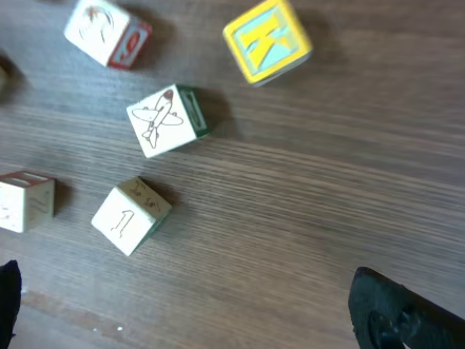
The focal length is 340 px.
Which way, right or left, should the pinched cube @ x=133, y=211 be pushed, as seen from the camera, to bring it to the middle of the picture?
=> Right
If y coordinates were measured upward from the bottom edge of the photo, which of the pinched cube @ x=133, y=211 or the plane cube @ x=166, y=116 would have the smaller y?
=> The pinched cube
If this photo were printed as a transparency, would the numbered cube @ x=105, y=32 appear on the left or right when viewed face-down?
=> Right
